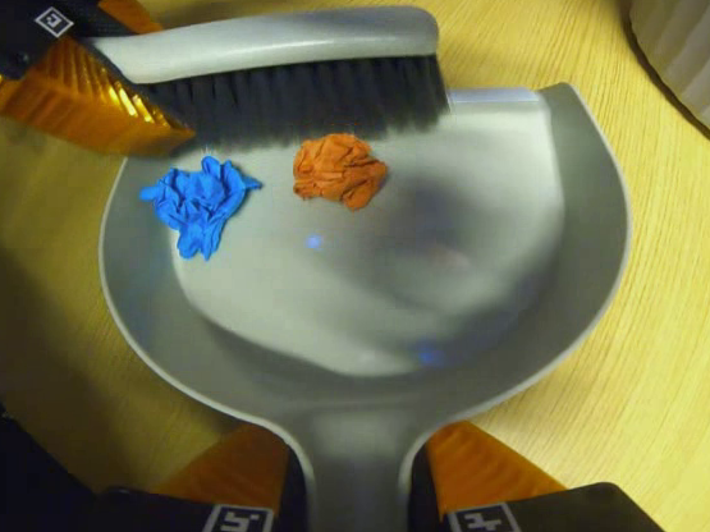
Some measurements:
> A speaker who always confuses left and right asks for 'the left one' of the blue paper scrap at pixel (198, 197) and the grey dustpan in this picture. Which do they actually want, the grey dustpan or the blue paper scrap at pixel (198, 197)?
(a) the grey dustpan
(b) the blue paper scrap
(a) the grey dustpan
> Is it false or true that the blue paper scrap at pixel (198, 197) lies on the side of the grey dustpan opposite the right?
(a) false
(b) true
(b) true
